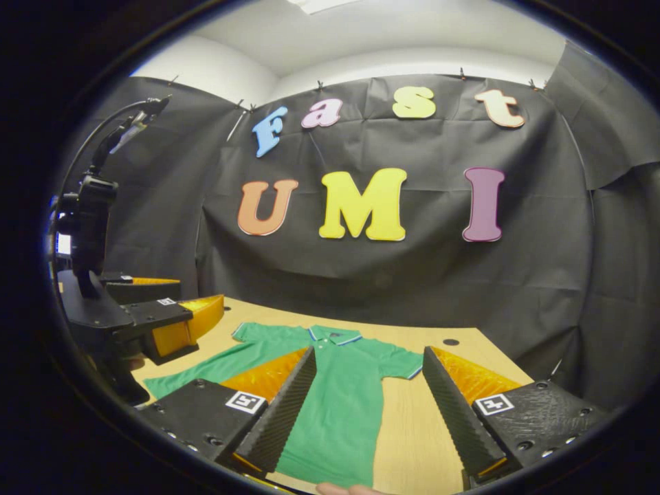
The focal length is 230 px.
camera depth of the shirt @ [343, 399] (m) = 0.347
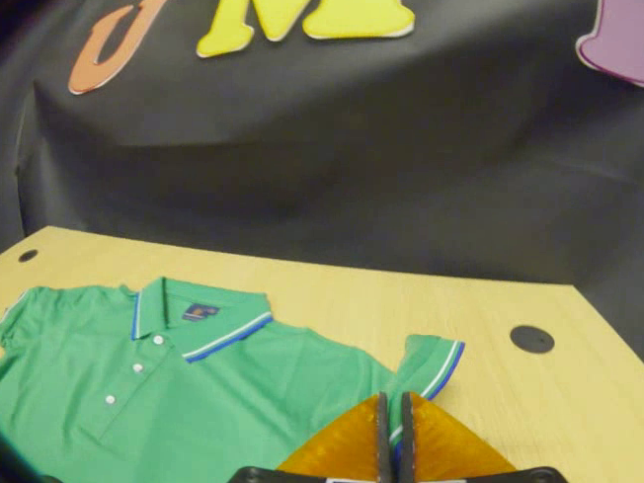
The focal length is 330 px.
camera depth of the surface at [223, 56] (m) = 0.394
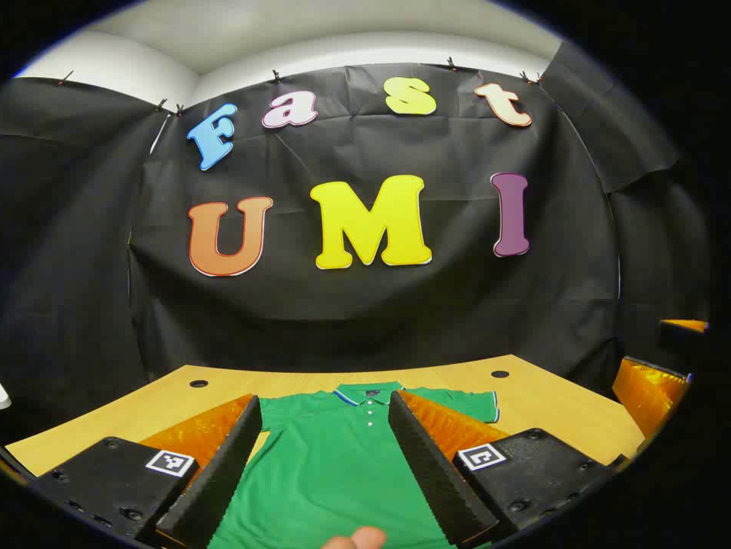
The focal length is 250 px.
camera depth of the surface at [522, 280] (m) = 0.650
